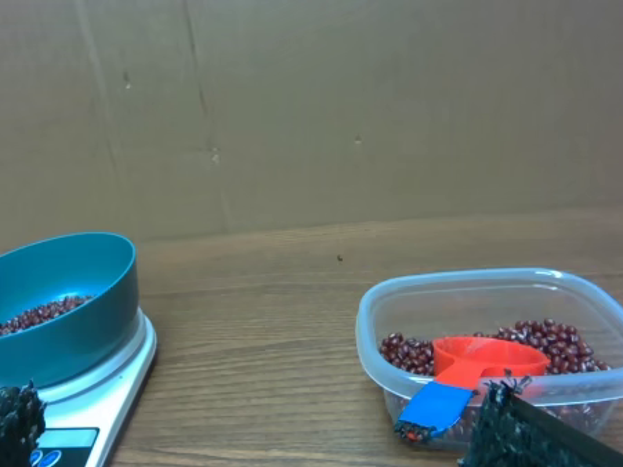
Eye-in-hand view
For the next grasp on the white scale near x=89, y=401, shift left or shift right?
Easy: left.

How far is it, along the gripper's heading, from the fingertips to the red scoop near x=506, y=354, in centimetres?
15.3 cm in the pointing direction.

In which direction and by how much should the end effector translate sideways to align with the blue bowl near x=82, y=263, in centimetres?
Probably 17.9 cm left.

Forward distance along the gripper's pointing direction, fingertips to the white scale near x=89, y=401, in centimetres?
18.9 cm in the pointing direction.

If we only count the gripper's forward direction, how far is the blue bowl near x=82, y=263 from the fingertips, in centimetres?
Close to 32.1 cm.

Please report the left/right offset of the red scoop near x=506, y=354 from the gripper. [centimetres]
Something like 15.0 cm right.

